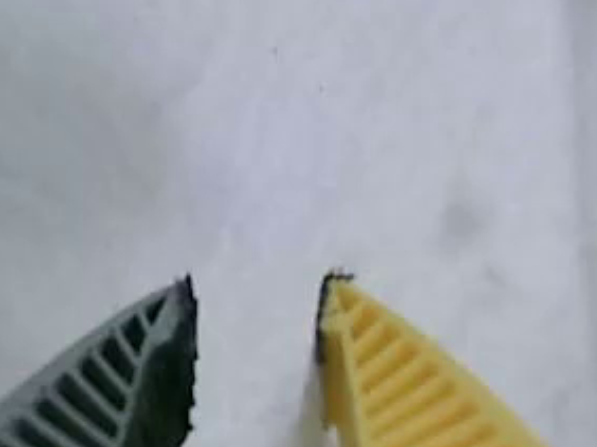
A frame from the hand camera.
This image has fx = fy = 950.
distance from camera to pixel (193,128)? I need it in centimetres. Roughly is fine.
20 centimetres.
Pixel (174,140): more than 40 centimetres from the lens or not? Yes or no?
No.
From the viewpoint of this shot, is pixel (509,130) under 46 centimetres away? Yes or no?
Yes.
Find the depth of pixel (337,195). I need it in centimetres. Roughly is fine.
20 centimetres.
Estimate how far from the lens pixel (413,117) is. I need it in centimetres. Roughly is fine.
20 centimetres.
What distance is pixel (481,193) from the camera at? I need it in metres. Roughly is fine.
0.20 metres.
